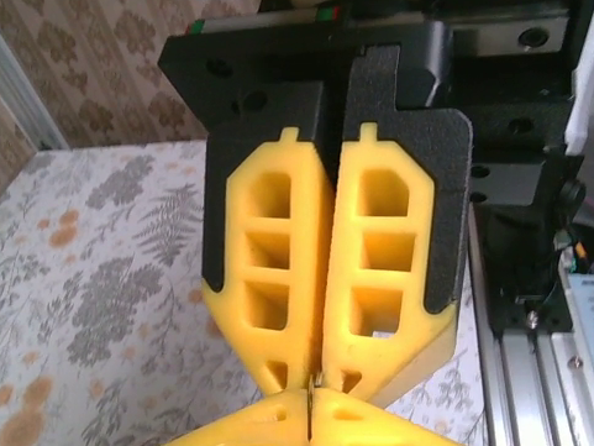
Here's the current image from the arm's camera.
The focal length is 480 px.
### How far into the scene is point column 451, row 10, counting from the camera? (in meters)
0.107 m

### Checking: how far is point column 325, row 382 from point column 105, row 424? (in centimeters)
43.0 cm

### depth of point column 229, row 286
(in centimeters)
10.6 cm

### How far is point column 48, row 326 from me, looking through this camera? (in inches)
21.8 in

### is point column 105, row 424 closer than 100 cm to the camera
Yes

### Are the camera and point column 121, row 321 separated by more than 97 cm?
No

